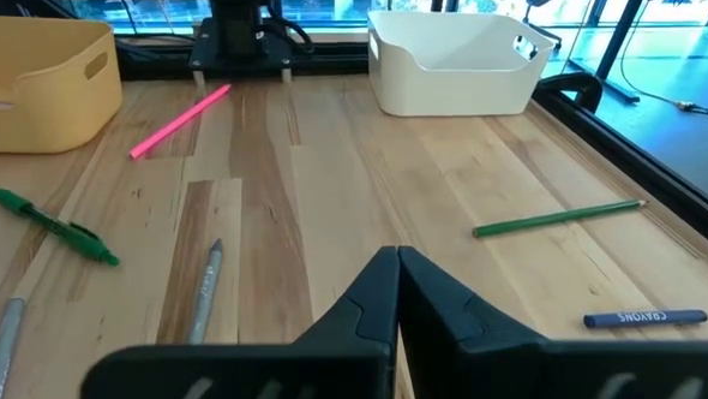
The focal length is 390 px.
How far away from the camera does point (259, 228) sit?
0.289 meters

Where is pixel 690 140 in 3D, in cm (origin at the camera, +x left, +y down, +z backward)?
(-188.5, -33.3, -210.3)

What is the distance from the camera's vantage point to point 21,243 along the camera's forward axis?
0.267 m

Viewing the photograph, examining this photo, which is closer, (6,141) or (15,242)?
(15,242)

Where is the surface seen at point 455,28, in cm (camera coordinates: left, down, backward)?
(-13.6, -22.9, -51.2)

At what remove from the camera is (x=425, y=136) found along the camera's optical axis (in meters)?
0.406

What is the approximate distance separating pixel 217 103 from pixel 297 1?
3034 mm

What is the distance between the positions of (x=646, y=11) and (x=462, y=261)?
176.59 inches

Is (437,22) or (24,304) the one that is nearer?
(24,304)

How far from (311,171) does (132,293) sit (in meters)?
0.168

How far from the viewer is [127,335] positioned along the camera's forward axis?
21.9 cm

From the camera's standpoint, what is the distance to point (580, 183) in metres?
0.354

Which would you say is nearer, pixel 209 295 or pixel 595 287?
pixel 209 295

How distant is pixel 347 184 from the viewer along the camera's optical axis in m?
0.336

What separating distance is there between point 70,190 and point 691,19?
16.693 ft

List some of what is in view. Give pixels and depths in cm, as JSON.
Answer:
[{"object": "pink stick", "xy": [179, 120], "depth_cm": 39.8}]

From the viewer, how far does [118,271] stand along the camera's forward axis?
0.830 feet

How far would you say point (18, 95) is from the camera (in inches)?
11.91
